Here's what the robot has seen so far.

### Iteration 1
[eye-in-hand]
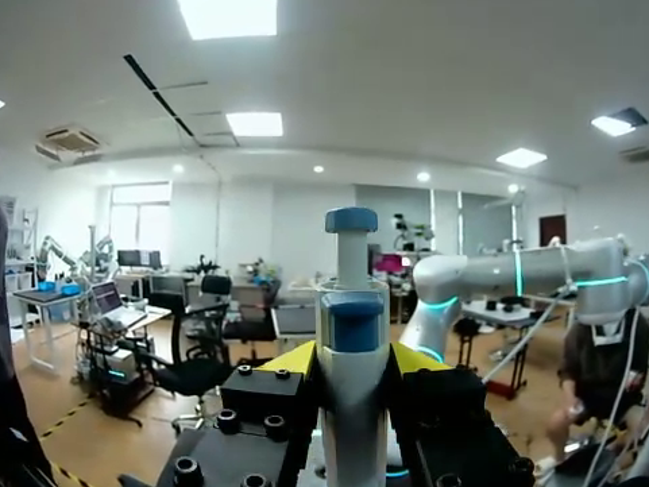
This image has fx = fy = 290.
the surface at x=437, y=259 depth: 0.6 m.
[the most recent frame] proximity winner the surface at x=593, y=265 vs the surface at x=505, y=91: The surface at x=593, y=265.

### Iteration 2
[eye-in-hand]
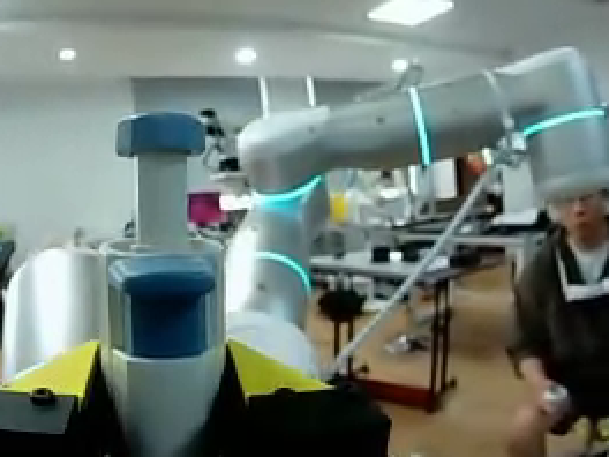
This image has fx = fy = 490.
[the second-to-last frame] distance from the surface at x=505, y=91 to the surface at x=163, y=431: 3.9 m.
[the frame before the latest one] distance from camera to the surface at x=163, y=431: 1.5 m.
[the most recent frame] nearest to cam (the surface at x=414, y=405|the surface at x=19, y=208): The surface at x=414, y=405.
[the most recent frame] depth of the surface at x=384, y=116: 0.6 m.
